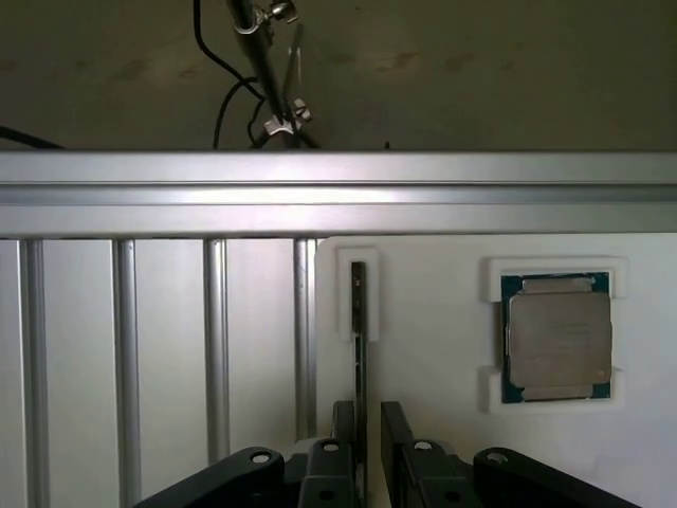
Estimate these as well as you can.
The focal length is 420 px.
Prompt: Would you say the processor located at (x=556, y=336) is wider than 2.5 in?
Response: No.

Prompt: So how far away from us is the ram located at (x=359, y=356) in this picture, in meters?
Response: 0.157 m or so.

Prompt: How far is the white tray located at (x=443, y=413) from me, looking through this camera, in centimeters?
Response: Roughly 17.9 cm from the viewpoint.

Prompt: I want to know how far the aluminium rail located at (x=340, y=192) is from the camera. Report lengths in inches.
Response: Its depth is about 7.3 in.

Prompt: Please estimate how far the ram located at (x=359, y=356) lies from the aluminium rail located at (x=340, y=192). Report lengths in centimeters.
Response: Around 7.2 cm.

